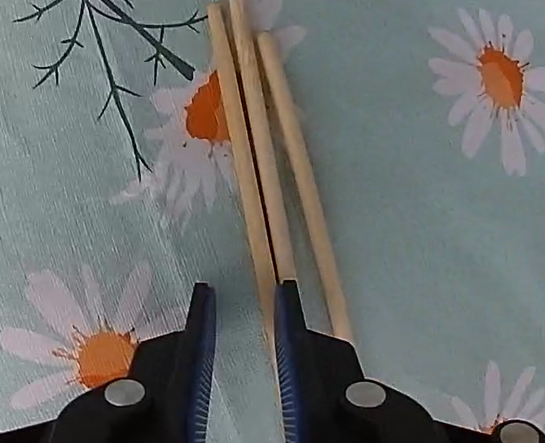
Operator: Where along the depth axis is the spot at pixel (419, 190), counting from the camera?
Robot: Roughly 148 mm
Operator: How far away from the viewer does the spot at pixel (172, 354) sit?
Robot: Roughly 94 mm
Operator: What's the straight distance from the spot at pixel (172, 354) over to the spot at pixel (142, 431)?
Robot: Roughly 21 mm
